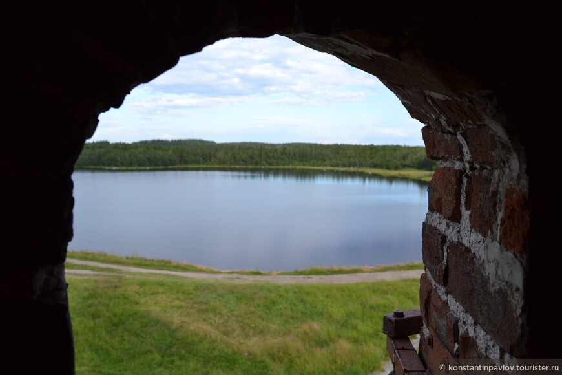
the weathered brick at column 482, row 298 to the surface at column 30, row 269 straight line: 69.7 centimetres.
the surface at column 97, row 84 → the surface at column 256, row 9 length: 26.9 centimetres.
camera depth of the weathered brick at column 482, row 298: 86.7 centimetres.
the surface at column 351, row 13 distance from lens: 85.1 centimetres.
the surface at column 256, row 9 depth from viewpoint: 85.2 centimetres.
